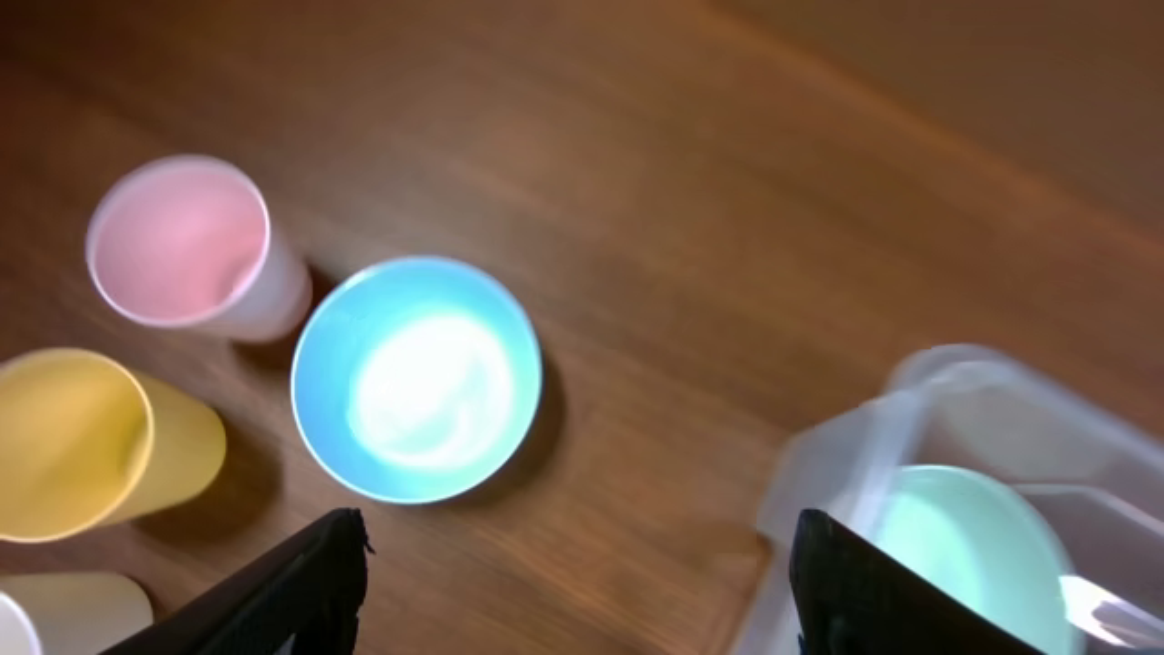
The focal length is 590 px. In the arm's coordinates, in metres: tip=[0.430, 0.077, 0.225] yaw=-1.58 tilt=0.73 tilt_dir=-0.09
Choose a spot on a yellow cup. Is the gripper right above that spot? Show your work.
Yellow cup: pixel (111, 439)
Going straight down, the gripper lands at: (552, 505)
Offset right in the image ≈ -0.231 m
Offset up in the image ≈ 0.031 m
Image right, in the arm's axes = (cos(yaw), sin(yaw)) = (cos(-1.58), sin(-1.58)) = (-0.009, -1.000)
Image up, in the arm's axes = (-sin(yaw), cos(yaw)) = (1.000, -0.009)
Move = offset right × image right + offset up × image up = -0.231 × (-0.009, -1.000) + 0.031 × (1.000, -0.009) = (0.033, 0.231) m
Target = tip + move = (0.430, 0.077) + (0.033, 0.231) = (0.463, 0.308) m
Length of the move = √(0.033² + 0.231²) = 0.233 m
Lined up (within 0.02 m)? 0.233 ≥ 0.02, so no
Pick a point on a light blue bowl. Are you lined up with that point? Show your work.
Light blue bowl: pixel (419, 355)
Going straight down, the gripper lands at: (552, 505)
Offset right in the image ≈ -0.078 m
Offset up in the image ≈ 0.080 m
Image right, in the arm's axes = (cos(yaw), sin(yaw)) = (cos(-1.58), sin(-1.58)) = (-0.009, -1.000)
Image up, in the arm's axes = (-sin(yaw), cos(yaw)) = (1.000, -0.009)
Move = offset right × image right + offset up × image up = -0.078 × (-0.009, -1.000) + 0.080 × (1.000, -0.009) = (0.081, 0.077) m
Target = tip + move = (0.430, 0.077) + (0.081, 0.077) = (0.511, 0.154) m
Length of the move = √(0.081² + 0.077²) = 0.112 m
Lined up (within 0.02 m)? 0.112 ≥ 0.02, so no
